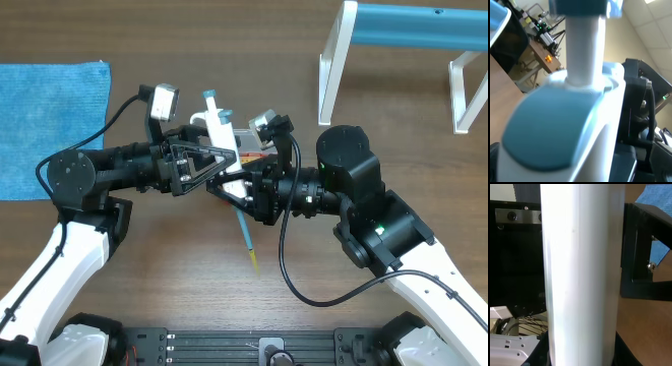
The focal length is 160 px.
depth reading for the spot at (657, 47)	14.9 feet
sensor-to-spot at (498, 120) distance	1.9 feet
the spot at (550, 43) depth estimate	7.6 feet
the spot at (651, 25) depth value	13.5 feet
the spot at (669, 57) distance from lens	14.2 feet
